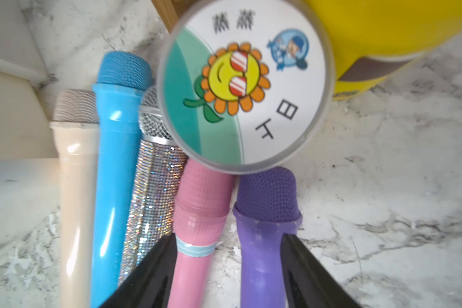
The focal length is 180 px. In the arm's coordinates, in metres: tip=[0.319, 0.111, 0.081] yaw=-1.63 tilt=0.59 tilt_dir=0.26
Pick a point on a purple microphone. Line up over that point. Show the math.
Purple microphone: at (267, 196)
Going straight down, the gripper lands at: (233, 225)
Offset right in the picture ≈ 0.023 m
Offset up in the picture ≈ 0.020 m
Picture right, in the arm's axes = (cos(yaw), sin(yaw)) = (cos(-1.63), sin(-1.63)) = (-0.059, -0.998)
Picture up, in the arm's axes = (-sin(yaw), cos(yaw)) = (0.998, -0.059)
Move = offset right × picture right + offset up × picture up = 0.023 × (-0.059, -0.998) + 0.020 × (0.998, -0.059) = (0.019, -0.024) m
Target = tip + move = (0.319, 0.111) + (0.019, -0.024) = (0.338, 0.087) m
Length of the move = √(0.019² + (-0.024)²) = 0.031 m
Lined up before the move (within 0.02 m)? 0.031 ≥ 0.02, so no
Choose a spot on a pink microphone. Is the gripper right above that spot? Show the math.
Pink microphone: at (203, 196)
Going straight down, the gripper lands at: (233, 225)
Offset right in the picture ≈ -0.021 m
Offset up in the picture ≈ 0.019 m
Picture right, in the arm's axes = (cos(yaw), sin(yaw)) = (cos(-1.63), sin(-1.63)) = (-0.059, -0.998)
Picture up, in the arm's axes = (-sin(yaw), cos(yaw)) = (0.998, -0.059)
Move = offset right × picture right + offset up × picture up = -0.021 × (-0.059, -0.998) + 0.019 × (0.998, -0.059) = (0.020, 0.020) m
Target = tip + move = (0.319, 0.111) + (0.020, 0.020) = (0.339, 0.131) m
Length of the move = √(0.020² + 0.020²) = 0.028 m
Lined up (within 0.02 m)? 0.028 ≥ 0.02, so no
